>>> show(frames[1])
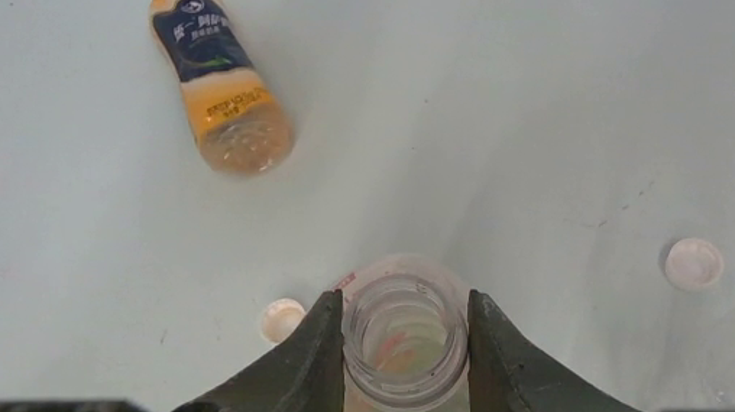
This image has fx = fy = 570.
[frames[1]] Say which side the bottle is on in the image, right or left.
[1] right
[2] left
[2]
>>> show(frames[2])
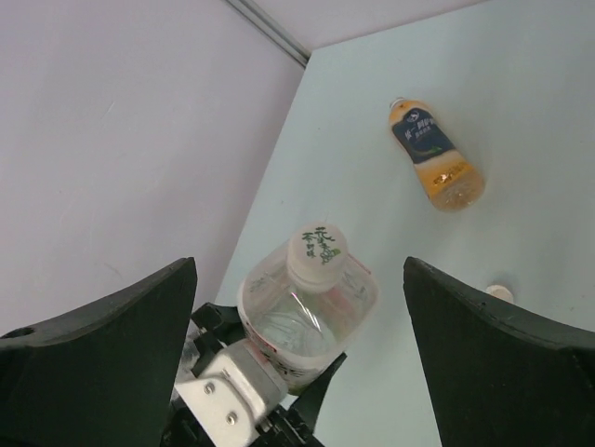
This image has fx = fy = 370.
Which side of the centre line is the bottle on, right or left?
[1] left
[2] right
[2]
